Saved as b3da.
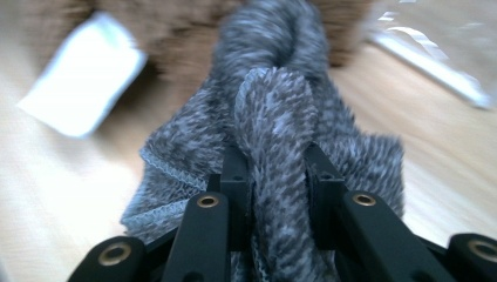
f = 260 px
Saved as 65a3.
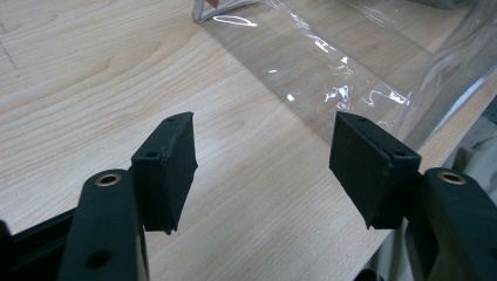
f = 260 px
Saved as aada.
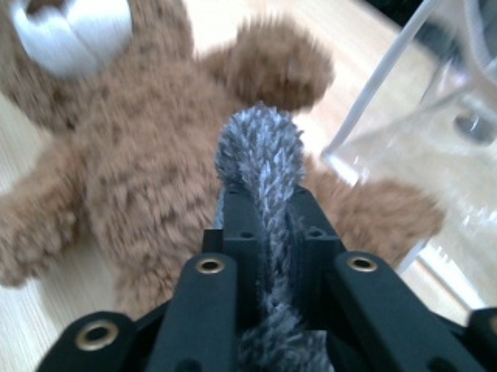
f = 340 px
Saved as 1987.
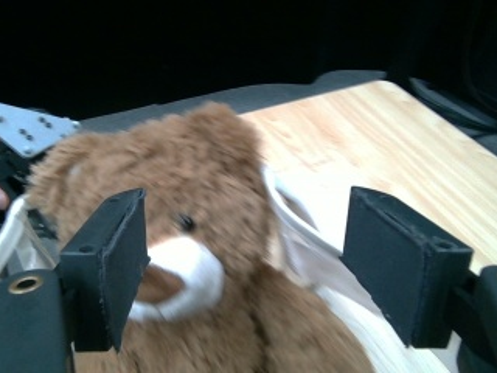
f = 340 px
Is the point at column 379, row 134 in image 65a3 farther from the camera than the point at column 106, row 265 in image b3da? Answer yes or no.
yes
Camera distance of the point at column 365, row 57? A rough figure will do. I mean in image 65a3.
27 cm
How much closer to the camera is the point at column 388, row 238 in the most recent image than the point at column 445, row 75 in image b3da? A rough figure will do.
12 cm
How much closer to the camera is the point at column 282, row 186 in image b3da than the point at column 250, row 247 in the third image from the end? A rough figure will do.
7 cm
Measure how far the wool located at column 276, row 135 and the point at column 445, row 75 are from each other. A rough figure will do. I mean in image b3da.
20 cm
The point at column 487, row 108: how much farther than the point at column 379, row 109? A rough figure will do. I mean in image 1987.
91 cm
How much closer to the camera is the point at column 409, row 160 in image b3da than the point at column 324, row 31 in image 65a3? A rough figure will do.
12 cm
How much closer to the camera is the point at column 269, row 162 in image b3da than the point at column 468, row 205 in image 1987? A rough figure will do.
37 cm
